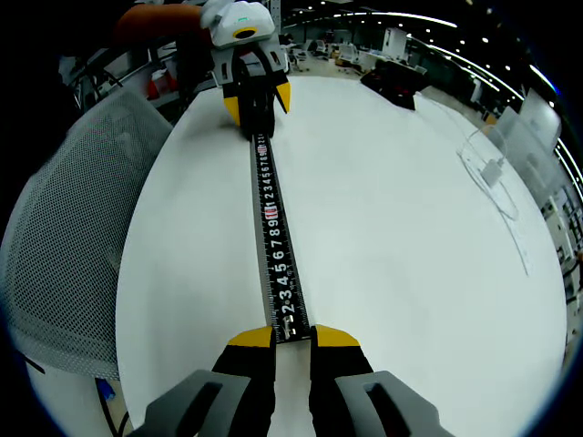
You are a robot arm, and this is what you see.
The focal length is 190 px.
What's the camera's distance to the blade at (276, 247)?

roughly 150 mm

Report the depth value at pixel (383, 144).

roughly 236 mm

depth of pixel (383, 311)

roughly 129 mm

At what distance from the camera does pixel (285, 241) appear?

roughly 154 mm

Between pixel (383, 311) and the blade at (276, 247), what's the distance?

roughly 100 mm

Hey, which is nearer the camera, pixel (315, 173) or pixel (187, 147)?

pixel (315, 173)

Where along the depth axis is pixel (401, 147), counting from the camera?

roughly 235 mm

